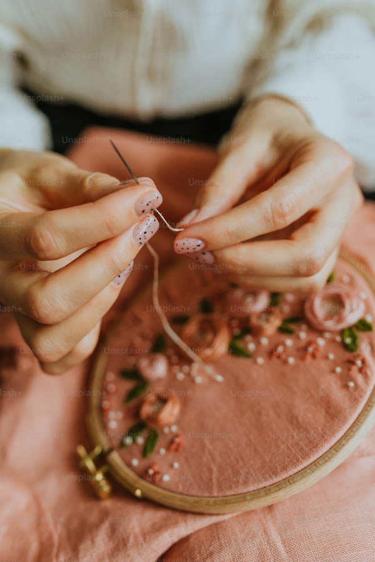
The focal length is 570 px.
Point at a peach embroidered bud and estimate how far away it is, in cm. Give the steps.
Position in the image: (207, 336)
Endpoints: (188, 320), (226, 351)
Span in pixels = √((226 − 188)² + (351 − 320)²) = 49 px
Physical span ≈ 2.3 cm
Depth = focal length × physical span / span in pixels = 570 × 2.3 / 49 = 26.8 cm
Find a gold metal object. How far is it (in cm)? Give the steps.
Position in the image: (94, 471)
Endpoints: (82, 445), (107, 497)
Span in pixels = √((107 − 82)² + (497 − 445)²) = 58 px
Physical span ≈ 2.5 cm
Depth = focal length × physical span / span in pixels = 570 × 2.5 / 58 = 24.6 cm
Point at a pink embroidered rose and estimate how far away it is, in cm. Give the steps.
Position in the image: (333, 308)
Endpoints: (304, 311), (364, 306)
Span in pixels = √((364 − 304)² + (311 − 306)²) = 60 px
Physical span ≈ 2.7 cm
Depth = focal length × physical span / span in pixels = 570 × 2.7 / 60 = 25.6 cm
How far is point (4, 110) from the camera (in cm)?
34.9
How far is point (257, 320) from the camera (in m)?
0.262
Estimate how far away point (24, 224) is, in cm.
21.2
